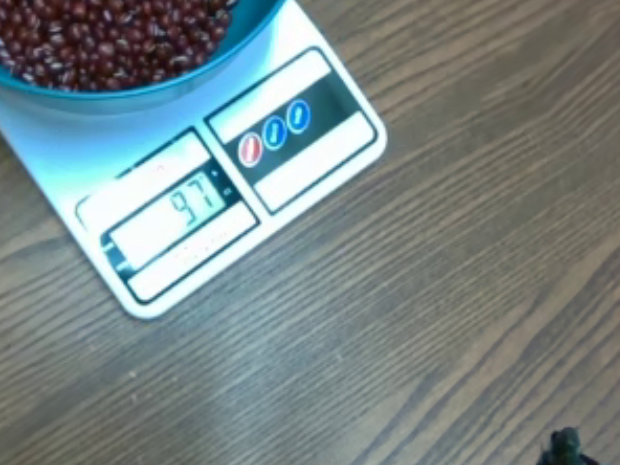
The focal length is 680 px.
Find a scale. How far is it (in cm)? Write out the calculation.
Position in the image: (176, 181)
Edges: (49, 199), (306, 18)
Size in pixels = √((306 − 49)² + (199 − 18)²) = 314 px
Real size ≈ 15.0 cm
Depth = focal length × real size / size in pixels = 680 × 15.0 / 314 = 32.5 cm
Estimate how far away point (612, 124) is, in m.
0.357
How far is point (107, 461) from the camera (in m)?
0.310
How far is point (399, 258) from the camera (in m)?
0.336
